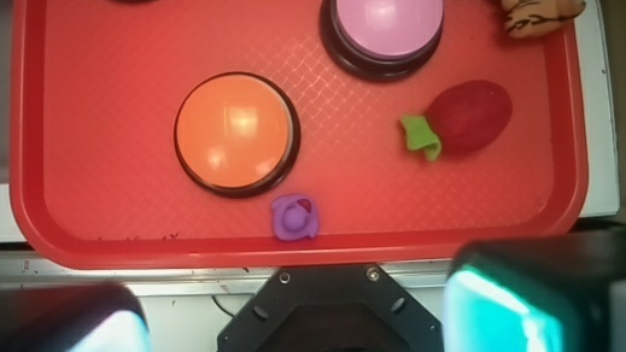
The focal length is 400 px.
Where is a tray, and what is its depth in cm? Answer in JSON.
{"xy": [54, 230], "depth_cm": 27.4}
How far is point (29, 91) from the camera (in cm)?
27.7
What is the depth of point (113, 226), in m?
0.281
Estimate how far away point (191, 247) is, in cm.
27.5
